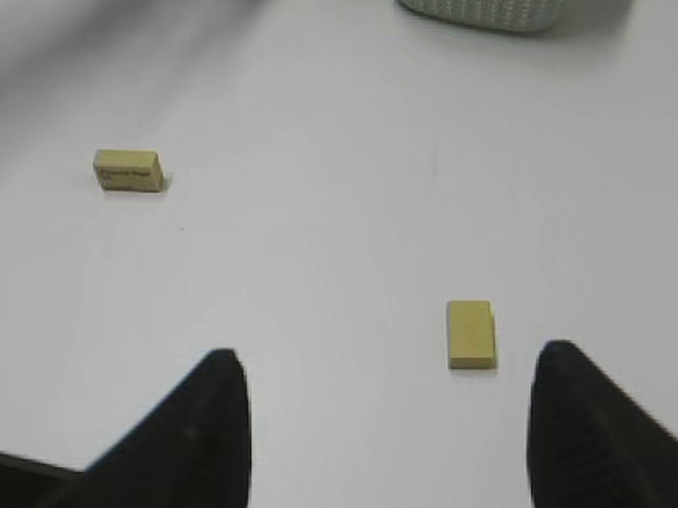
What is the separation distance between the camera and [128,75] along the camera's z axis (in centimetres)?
50.2

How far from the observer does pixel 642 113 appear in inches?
18.43

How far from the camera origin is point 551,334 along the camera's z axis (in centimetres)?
38.0

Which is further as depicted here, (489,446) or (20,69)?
(20,69)

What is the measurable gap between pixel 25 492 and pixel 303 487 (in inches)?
4.79

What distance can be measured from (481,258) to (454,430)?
96mm

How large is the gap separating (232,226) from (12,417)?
0.447 ft

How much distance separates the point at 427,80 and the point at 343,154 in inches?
3.18

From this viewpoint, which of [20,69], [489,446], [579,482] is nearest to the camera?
[579,482]

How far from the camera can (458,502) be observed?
335mm

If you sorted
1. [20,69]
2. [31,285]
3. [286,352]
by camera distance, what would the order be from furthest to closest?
[20,69] → [31,285] → [286,352]

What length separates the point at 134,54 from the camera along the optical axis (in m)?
0.51

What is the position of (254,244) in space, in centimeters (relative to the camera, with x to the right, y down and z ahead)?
(-4.4, -0.5, 42.0)

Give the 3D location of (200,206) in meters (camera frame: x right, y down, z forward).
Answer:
(-0.074, -0.025, 0.437)

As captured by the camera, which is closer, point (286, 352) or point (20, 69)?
point (286, 352)

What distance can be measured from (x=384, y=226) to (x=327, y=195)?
3.8 centimetres

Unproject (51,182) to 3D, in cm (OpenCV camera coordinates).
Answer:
(-15.5, -3.9, 45.1)

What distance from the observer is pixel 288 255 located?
41.5cm

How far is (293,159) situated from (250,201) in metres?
0.04

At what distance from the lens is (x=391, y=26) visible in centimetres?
52.4

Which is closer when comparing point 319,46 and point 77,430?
point 77,430

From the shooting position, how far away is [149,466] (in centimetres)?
8.7

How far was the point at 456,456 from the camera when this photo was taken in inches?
13.64
